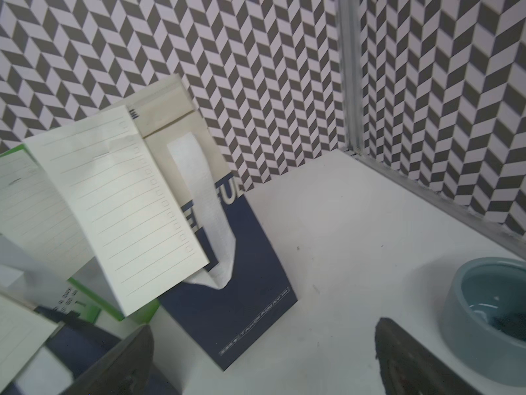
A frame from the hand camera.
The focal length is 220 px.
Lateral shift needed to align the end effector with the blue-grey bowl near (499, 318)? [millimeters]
About 235 mm to the right.
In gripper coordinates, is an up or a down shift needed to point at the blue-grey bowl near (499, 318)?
Move down.
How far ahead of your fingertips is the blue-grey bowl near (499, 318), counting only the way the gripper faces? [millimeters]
I'd say 82 mm.
